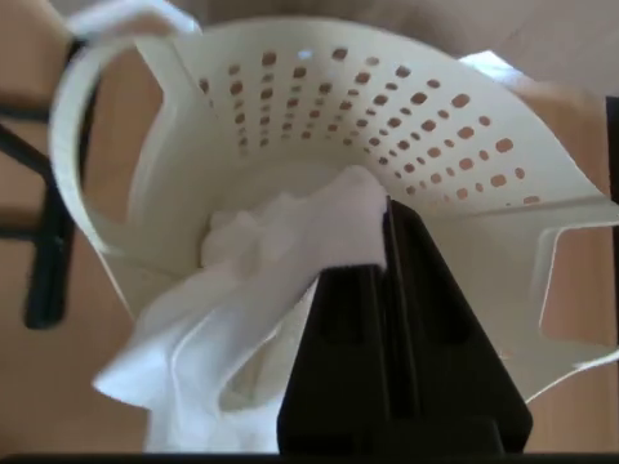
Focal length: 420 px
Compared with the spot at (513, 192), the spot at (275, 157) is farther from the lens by 0.166 m.
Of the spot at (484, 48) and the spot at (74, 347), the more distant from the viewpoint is the spot at (484, 48).
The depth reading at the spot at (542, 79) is 0.788 m.
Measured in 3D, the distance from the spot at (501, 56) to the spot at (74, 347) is 0.824 m.
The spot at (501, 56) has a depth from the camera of 0.724 m.
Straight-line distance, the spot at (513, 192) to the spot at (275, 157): 0.337 m.
